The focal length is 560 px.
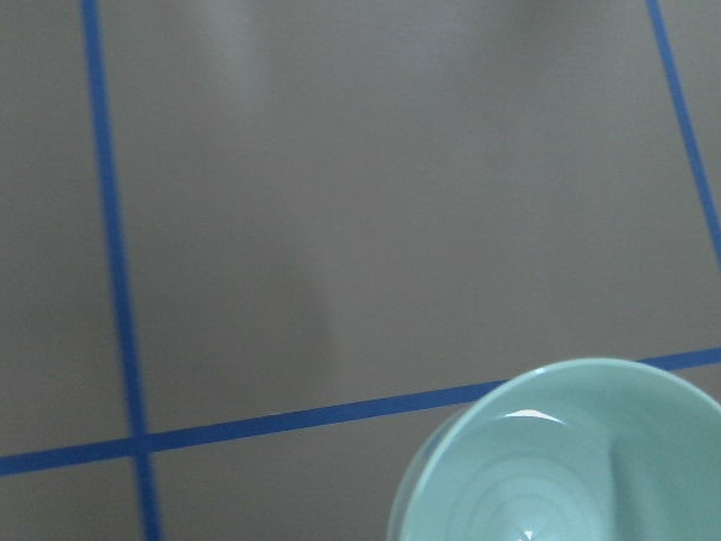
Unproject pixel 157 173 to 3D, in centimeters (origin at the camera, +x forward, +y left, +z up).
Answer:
(31.6, 11.4, 5.4)

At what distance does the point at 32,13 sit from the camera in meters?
0.32

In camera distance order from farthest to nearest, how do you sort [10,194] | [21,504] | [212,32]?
[212,32]
[10,194]
[21,504]

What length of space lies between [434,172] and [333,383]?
14.1 cm

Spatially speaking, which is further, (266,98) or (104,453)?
(266,98)

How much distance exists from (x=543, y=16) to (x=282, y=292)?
26.0cm

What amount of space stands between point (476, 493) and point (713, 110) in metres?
0.34

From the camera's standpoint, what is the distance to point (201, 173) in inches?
12.61

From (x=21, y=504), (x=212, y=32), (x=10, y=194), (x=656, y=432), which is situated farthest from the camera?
(x=212, y=32)

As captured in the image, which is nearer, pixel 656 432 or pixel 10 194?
pixel 656 432

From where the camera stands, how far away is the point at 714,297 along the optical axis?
1.202 feet

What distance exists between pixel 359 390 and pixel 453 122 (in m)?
0.17

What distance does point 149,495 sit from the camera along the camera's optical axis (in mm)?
284

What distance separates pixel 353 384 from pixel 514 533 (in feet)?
0.42

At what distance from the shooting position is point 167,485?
0.938ft

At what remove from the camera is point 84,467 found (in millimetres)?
281

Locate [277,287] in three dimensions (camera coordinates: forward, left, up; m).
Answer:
(0.315, 0.047, -0.010)

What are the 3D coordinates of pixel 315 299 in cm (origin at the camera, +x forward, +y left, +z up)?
(31.8, 2.6, -1.6)

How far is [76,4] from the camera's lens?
32.7 cm

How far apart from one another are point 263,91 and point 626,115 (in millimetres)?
240

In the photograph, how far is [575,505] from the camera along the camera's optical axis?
20.5cm

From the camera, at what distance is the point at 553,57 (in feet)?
1.25

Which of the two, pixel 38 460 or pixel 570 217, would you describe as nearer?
pixel 38 460
